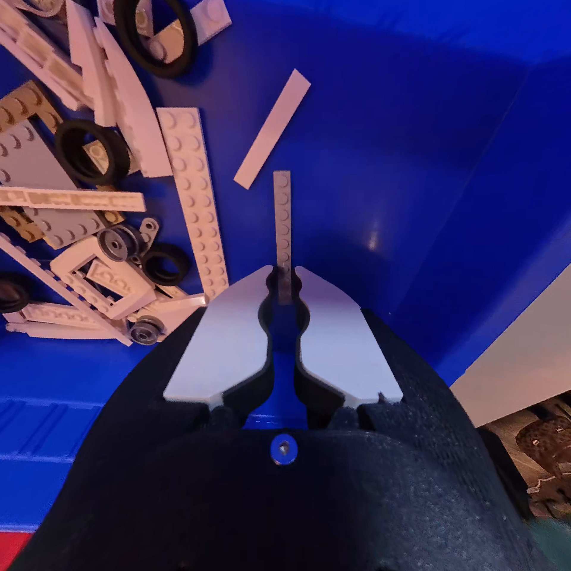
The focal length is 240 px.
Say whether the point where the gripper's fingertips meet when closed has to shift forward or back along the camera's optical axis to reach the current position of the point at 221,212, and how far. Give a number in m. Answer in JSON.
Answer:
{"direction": "back", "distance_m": 0.020}

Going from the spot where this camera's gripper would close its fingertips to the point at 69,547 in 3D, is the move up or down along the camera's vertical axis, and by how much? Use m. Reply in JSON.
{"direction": "down", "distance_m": 0.050}

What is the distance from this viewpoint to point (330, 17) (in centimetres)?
8.4

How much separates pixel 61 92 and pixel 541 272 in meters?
0.193

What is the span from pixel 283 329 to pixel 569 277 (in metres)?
0.185

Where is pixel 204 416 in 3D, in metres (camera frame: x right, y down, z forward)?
(-0.021, 0.034, 0.062)

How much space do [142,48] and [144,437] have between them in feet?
0.396

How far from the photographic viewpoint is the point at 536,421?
52.89 inches

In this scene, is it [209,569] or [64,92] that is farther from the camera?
[64,92]

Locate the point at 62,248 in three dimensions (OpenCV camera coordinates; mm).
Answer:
(-128, -21, 137)

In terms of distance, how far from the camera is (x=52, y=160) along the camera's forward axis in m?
0.105

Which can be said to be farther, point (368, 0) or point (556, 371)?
point (556, 371)

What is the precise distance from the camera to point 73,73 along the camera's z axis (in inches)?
3.46

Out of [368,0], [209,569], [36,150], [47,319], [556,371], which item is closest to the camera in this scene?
[209,569]

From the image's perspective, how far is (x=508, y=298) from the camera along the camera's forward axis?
0.319 ft

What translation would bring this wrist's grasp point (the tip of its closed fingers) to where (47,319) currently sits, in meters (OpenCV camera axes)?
(-0.159, 0.032, 0.016)

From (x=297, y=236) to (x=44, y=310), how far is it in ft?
0.561

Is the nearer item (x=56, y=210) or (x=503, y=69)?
(x=503, y=69)

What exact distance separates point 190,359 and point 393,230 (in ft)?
0.385

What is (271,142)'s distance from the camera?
0.104 m

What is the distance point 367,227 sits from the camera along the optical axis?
130mm

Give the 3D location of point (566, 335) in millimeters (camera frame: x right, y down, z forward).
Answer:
(212, 38, 180)

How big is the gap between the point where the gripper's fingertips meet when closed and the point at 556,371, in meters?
0.254

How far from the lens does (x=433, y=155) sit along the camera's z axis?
4.31 inches

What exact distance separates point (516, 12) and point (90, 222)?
0.595 feet

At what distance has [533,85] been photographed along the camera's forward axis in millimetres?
92

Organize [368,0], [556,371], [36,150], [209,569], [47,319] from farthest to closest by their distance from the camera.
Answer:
1. [556,371]
2. [47,319]
3. [36,150]
4. [368,0]
5. [209,569]
